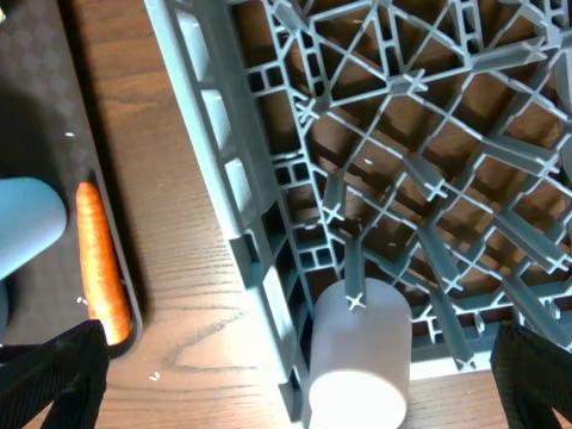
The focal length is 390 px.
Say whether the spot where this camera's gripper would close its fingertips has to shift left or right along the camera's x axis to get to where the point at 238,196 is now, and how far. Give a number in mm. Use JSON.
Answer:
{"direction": "left", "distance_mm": 30}

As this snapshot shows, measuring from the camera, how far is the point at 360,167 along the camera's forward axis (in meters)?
0.28

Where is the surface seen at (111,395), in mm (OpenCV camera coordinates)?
(-172, 179, 390)

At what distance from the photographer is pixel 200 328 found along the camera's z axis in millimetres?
349

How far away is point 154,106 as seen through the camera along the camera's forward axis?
29.5 centimetres

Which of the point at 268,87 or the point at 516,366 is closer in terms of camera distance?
the point at 516,366

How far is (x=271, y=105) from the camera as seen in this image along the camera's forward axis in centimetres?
27.0

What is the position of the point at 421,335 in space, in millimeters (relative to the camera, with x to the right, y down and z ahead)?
(110, 99, 309)

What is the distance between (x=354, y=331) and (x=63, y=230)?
256 millimetres

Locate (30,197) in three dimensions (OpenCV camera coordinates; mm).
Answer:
(-191, -13, 297)

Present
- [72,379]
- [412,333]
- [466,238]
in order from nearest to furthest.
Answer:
[72,379] < [466,238] < [412,333]

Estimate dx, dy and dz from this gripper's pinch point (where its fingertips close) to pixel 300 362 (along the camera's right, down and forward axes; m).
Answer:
(0.006, 0.063, 0.158)

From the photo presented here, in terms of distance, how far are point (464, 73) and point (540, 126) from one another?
0.07 m

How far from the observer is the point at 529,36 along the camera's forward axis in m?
0.23

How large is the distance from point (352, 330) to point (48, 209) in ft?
0.82

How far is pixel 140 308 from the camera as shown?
0.35m

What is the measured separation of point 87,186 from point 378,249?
23.3 centimetres

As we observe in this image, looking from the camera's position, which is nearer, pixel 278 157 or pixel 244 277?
pixel 244 277

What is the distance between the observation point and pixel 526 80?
23.7 centimetres

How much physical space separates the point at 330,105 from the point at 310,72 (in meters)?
0.03

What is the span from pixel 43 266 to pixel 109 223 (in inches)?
3.47

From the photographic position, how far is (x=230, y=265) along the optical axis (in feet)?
1.07

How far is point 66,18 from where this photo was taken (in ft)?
0.94

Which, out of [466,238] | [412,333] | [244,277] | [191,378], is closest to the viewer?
[244,277]

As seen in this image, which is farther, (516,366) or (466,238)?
(466,238)

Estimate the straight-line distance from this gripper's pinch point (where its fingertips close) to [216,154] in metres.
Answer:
0.13

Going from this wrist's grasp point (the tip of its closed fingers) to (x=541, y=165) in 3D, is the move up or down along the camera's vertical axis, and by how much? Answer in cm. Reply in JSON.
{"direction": "up", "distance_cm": 6.0}
